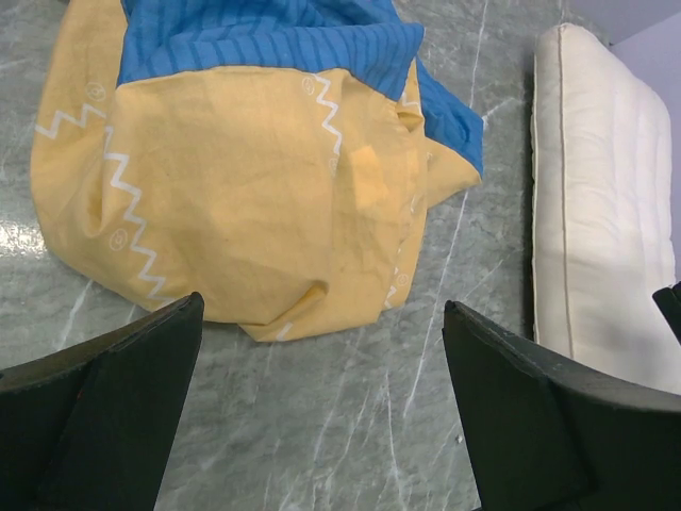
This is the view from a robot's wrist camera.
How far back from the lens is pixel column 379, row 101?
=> Depth: 0.319 metres.
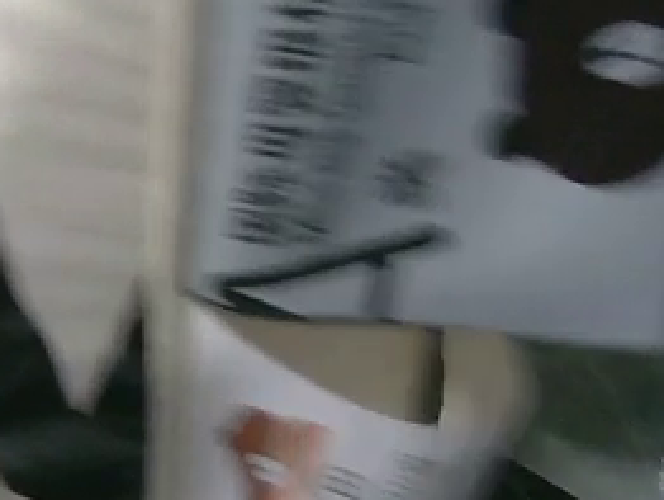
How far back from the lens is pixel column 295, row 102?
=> Depth: 0.092 metres.
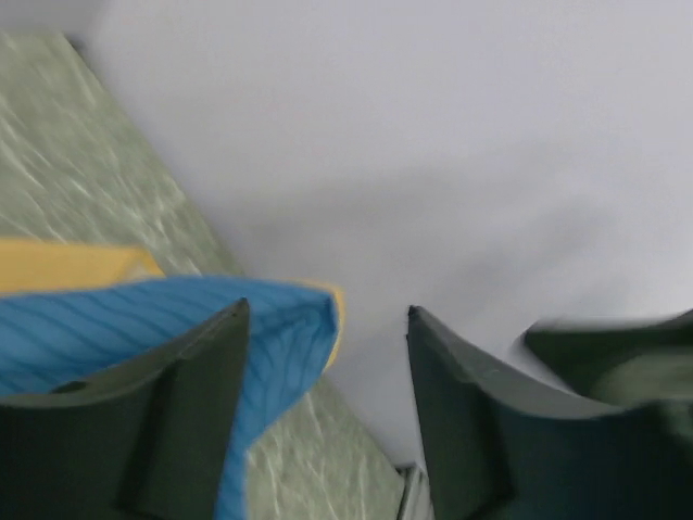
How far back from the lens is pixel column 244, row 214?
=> Depth: 0.531 metres.
